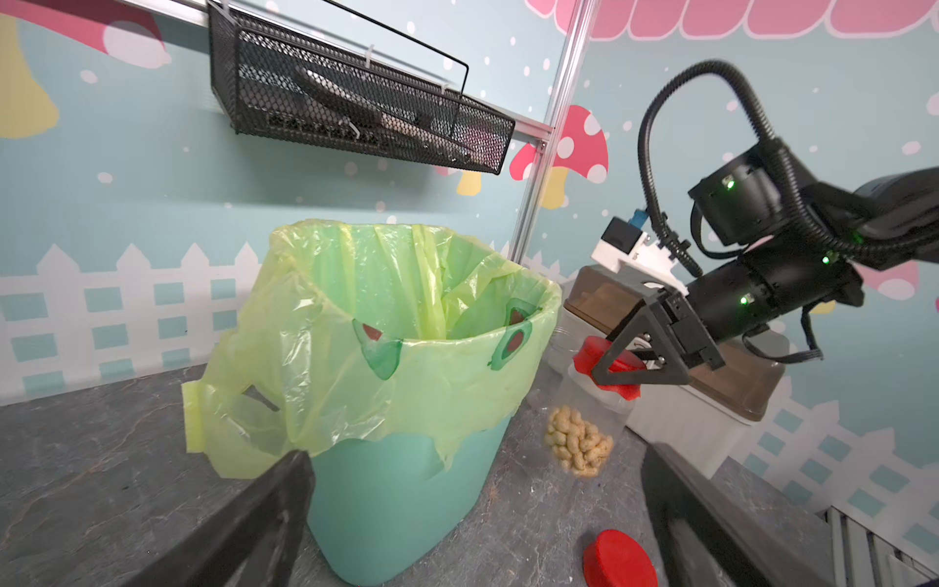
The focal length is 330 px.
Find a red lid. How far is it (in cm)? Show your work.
Pixel: (617, 559)
Edges: (583, 558), (649, 558)
Apparent size = 649 − 583 = 66 px
Real size ≈ 6.9 cm
Depth = focal length × real size ÷ apparent size = 330 × 6.9 ÷ 66 = 34.5 cm
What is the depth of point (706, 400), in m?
0.47
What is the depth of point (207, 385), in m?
0.21
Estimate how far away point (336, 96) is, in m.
0.34
